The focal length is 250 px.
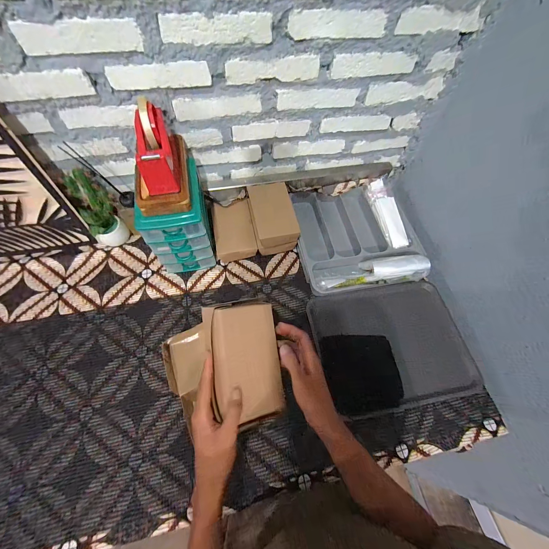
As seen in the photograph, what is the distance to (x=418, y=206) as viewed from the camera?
805 mm

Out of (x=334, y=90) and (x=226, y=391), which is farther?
(x=334, y=90)

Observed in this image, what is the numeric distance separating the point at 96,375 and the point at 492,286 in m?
0.97

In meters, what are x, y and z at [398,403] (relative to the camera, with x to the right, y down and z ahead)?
(0.276, 0.287, 0.565)

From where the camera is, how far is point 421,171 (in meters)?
0.78

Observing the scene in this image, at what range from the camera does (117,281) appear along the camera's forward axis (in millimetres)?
673

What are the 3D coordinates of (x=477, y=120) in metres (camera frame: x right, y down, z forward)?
(0.486, -0.369, 0.607)

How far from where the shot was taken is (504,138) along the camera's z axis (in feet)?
1.85

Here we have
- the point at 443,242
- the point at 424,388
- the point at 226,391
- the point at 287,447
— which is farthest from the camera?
the point at 443,242

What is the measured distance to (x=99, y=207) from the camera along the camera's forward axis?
2.083 feet

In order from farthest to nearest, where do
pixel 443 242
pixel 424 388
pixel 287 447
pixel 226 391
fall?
1. pixel 443 242
2. pixel 424 388
3. pixel 287 447
4. pixel 226 391

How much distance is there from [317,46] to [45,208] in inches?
27.43

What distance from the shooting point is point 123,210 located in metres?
0.66

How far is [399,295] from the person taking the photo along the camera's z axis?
668mm

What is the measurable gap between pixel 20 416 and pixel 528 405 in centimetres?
112.0

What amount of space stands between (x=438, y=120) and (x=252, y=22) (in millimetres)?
533

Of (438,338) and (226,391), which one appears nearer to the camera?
(226,391)

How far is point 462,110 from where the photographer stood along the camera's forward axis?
627 millimetres

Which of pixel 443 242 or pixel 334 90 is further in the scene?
pixel 443 242

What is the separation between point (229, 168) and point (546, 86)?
26.64 inches

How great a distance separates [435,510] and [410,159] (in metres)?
1.37

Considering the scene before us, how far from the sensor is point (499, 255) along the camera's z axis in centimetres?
62.2

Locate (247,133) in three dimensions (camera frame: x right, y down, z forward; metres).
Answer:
(-0.065, -0.346, 0.620)
